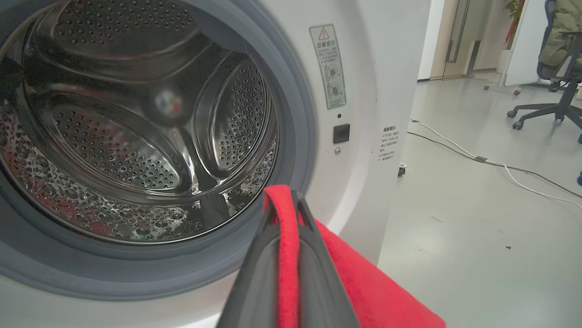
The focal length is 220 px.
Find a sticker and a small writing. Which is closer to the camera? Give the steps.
Sticker: at (330, 65), depth ≈ 20.0 cm
Small writing: at (389, 144), depth ≈ 26.5 cm
Compare the depths: 20.0 < 26.5
Closer to the camera: sticker
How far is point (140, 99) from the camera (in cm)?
42.8
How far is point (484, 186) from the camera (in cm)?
90.6
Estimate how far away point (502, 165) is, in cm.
104.2
